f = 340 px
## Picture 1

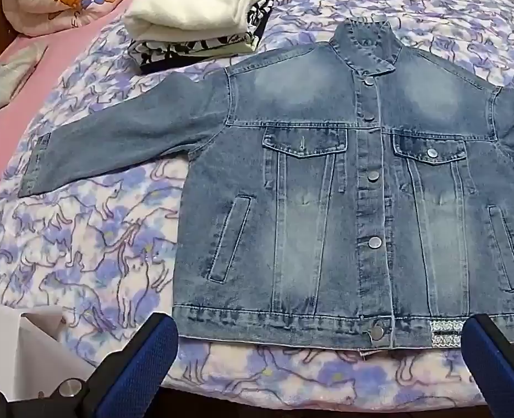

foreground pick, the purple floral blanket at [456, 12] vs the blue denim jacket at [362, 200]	the blue denim jacket
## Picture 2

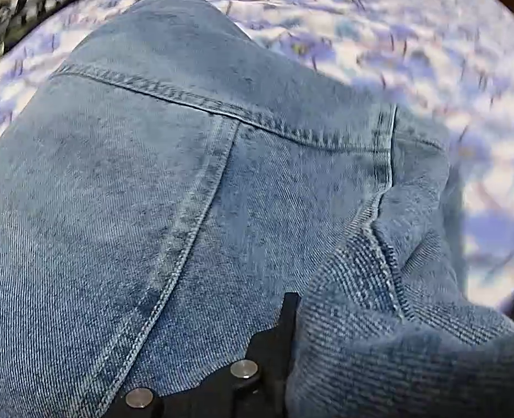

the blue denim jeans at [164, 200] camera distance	16 centimetres
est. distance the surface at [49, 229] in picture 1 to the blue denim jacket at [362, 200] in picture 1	53 centimetres
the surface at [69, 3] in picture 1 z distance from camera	92 centimetres
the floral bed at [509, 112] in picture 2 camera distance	28 centimetres
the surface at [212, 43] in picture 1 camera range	65 centimetres
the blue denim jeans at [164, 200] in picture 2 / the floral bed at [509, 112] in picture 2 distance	35 centimetres
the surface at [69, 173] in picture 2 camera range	15 centimetres
